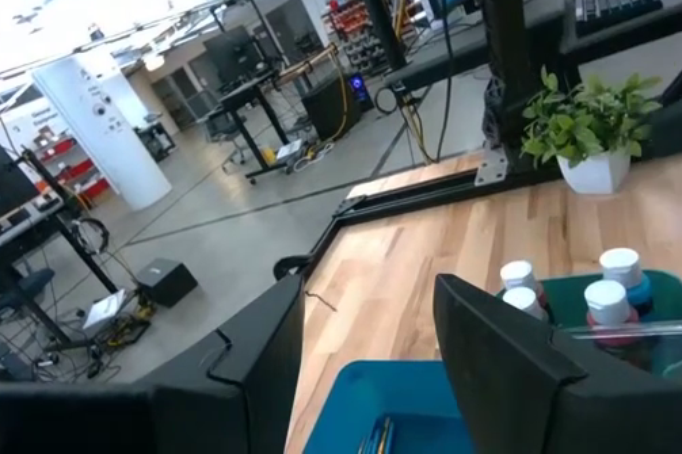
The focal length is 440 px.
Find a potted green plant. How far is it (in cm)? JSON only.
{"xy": [587, 130], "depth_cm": 51.9}
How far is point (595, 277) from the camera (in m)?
0.390
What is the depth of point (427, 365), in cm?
39.9
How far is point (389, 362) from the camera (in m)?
0.418
